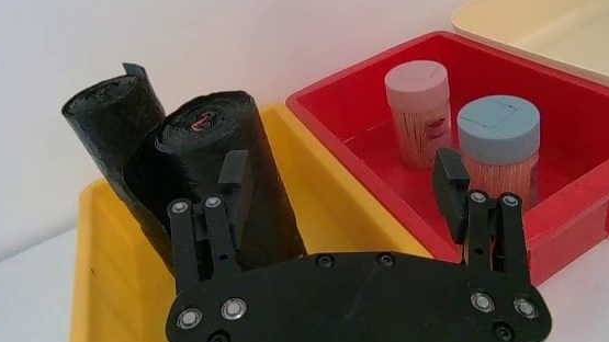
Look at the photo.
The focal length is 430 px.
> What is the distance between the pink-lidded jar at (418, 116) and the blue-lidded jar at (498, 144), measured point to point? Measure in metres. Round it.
About 0.09 metres
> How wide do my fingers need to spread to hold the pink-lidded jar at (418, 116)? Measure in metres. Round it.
About 0.04 metres
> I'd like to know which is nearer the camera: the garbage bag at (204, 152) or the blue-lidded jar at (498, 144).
The garbage bag
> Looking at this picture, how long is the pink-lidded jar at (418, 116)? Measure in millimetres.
About 89 millimetres
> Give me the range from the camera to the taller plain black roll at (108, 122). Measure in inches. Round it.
About 9 inches
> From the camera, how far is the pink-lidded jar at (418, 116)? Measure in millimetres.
About 329 millimetres
